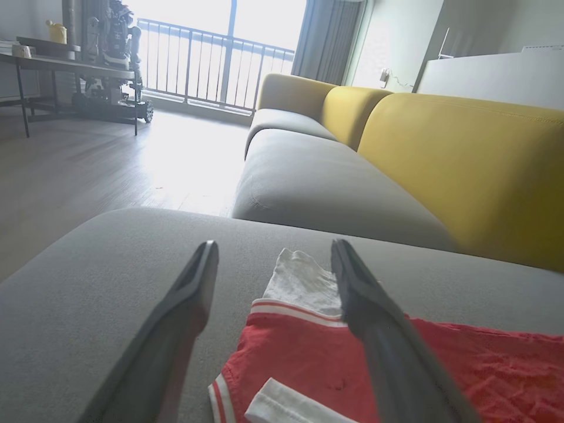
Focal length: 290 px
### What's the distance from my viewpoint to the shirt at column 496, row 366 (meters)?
Looks like 0.288 meters.

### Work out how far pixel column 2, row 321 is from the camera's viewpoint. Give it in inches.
Estimated at 9.6 inches.

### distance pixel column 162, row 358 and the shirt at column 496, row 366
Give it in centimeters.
Straight line: 35.1 centimeters.

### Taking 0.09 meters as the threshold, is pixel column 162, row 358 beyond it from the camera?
no

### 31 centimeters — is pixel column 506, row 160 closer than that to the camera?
no

